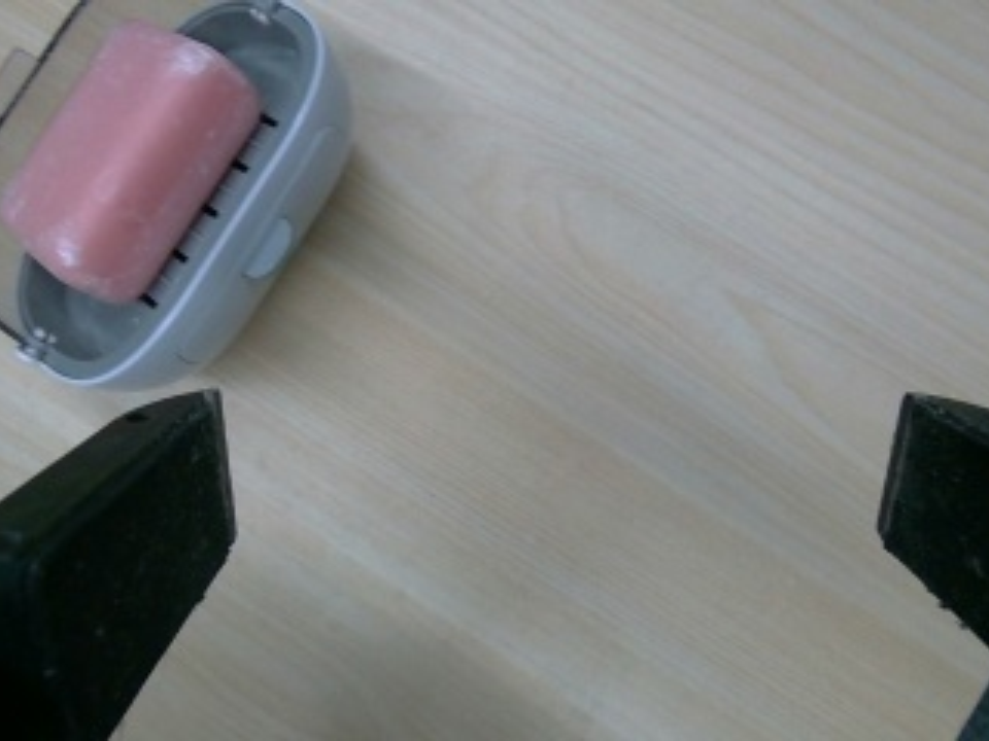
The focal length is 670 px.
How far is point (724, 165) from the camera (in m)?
0.24
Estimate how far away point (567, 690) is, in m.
0.24
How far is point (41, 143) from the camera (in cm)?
19.3
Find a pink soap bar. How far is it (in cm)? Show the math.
Pixel: (149, 131)
Opposite edges: (53, 274), (203, 48)
Apparent span = sqrt((203 - 53)^2 + (274 - 48)^2) = 271 px
Actual span ≈ 7.6 cm
Distance = focal length * actual span / apparent span = 670 * 7.6 / 271 = 18.8 cm
